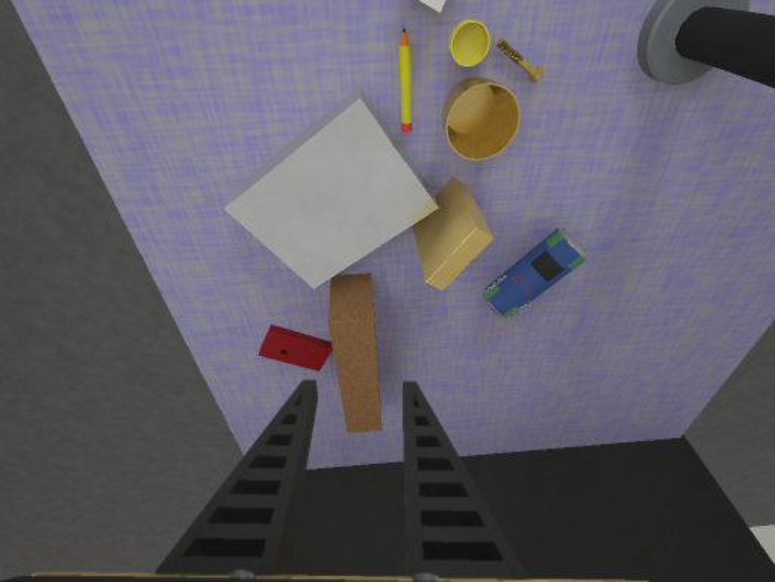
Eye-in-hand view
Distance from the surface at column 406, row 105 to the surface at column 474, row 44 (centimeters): 8 cm
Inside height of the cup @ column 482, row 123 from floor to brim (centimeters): 6 cm
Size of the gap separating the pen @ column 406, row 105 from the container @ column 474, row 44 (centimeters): 4 cm
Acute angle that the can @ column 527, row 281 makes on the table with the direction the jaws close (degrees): 50°
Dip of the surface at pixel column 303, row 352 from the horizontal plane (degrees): 0°
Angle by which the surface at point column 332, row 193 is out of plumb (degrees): 90°
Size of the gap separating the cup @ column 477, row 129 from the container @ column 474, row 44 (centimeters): 1 cm
